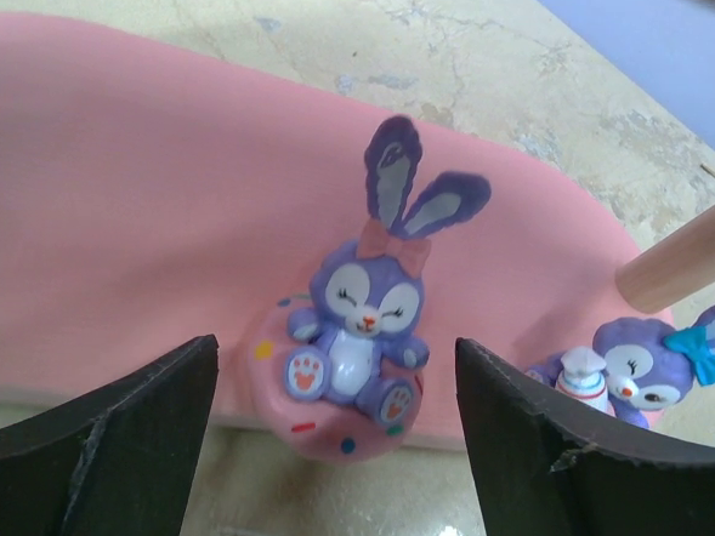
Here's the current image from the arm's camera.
Check which of the pink doughnut @ 315,423 and the surface at 307,501 is farther from the camera.
=> the surface at 307,501
Depth estimate for the surface at 107,211, please.
=> 17.7 cm
The surface at 472,263 is it farther from camera than the surface at 260,64?
=> no
Straight-line distance, the pink doughnut @ 315,423 to the surface at 307,501?
=> 5.1 cm
Compared with the surface at 305,434, is the surface at 529,535 closer to the camera?
=> yes
What is the distance between the camera and the surface at 317,21?
=> 34.4 cm
Straight-line distance, the surface at 305,434 to the surface at 529,535?
=> 7.2 cm
